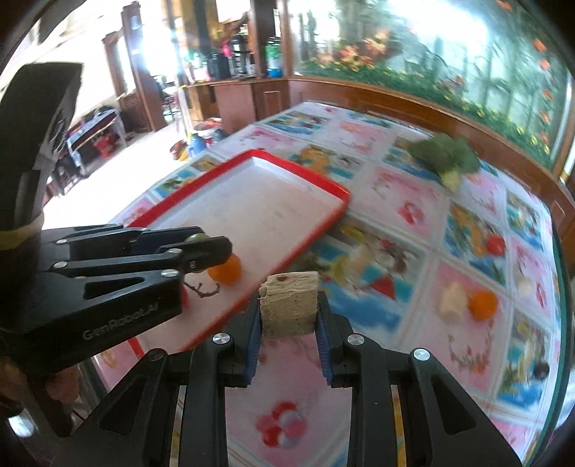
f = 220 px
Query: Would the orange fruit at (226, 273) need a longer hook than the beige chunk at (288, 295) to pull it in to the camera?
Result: Yes.
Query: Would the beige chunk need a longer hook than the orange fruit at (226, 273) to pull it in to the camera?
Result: No.
